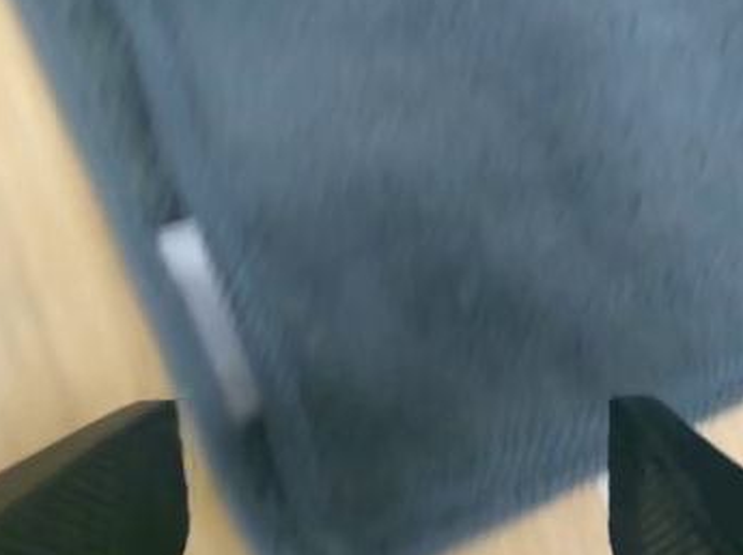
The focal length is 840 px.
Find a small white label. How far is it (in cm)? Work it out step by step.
Location: (205, 319)
Edge pixels: (172, 222), (247, 417)
Size in the image = sqrt((247 - 172)^2 + (417 - 222)^2) = 209 px
Real size: about 3.3 cm
Distance from the camera = focal length * real size / size in the image = 840 * 3.3 / 209 = 13.3 cm
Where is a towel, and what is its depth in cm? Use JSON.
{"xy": [599, 35], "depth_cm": 15.8}
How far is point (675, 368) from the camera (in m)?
0.16
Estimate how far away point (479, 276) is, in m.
0.15
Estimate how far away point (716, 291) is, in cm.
16.1
